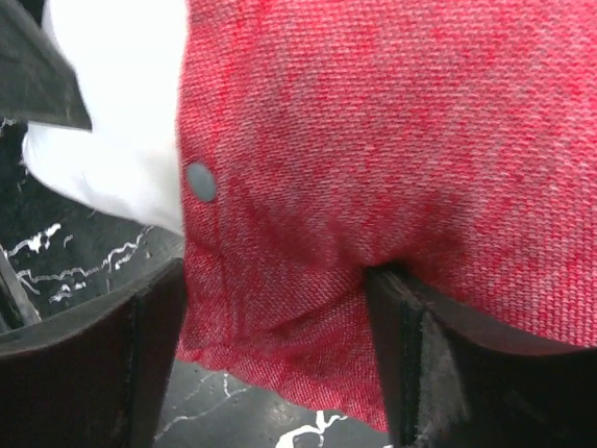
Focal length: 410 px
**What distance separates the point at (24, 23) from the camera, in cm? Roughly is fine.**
14

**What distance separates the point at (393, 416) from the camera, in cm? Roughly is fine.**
11

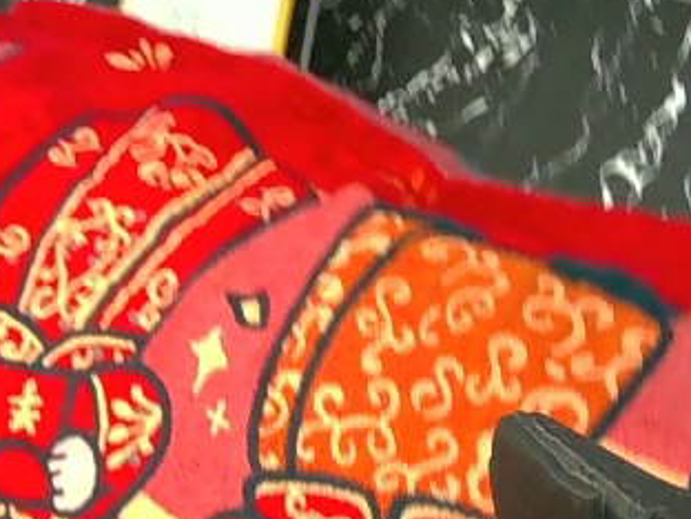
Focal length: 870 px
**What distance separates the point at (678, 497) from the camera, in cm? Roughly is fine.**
10

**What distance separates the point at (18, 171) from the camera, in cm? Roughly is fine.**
40

